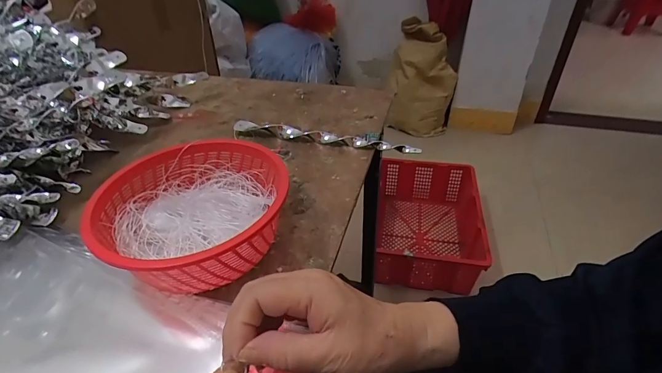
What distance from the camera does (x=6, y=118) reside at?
0.422 meters

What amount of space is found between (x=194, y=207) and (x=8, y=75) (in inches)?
13.71

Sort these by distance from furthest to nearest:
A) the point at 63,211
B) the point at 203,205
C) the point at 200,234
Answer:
the point at 63,211
the point at 203,205
the point at 200,234

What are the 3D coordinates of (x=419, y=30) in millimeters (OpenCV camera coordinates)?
(425, -751, 1738)

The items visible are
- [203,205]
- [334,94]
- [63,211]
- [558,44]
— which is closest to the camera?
[203,205]

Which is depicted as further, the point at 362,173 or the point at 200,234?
the point at 362,173

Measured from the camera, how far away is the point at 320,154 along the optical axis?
0.521 m

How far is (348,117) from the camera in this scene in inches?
24.12

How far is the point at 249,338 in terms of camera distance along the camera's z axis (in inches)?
8.87

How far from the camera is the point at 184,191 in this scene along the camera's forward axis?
414mm

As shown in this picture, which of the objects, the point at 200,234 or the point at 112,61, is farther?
the point at 112,61

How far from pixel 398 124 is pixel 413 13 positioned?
549 mm

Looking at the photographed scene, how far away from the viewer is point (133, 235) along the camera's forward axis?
35.2cm

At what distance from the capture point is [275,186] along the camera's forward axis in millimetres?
380

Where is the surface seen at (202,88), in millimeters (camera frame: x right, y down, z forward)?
(-257, -196, 720)

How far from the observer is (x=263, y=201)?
0.402 meters

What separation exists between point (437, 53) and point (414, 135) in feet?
1.382

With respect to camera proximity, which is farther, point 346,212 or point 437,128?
point 437,128

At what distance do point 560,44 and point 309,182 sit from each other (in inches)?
73.70

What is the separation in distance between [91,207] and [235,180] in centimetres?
14.4

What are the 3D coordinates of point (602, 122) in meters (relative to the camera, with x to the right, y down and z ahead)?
(1.565, -0.371, 2.085)

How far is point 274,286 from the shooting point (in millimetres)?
235

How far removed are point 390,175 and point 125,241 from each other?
3.604ft
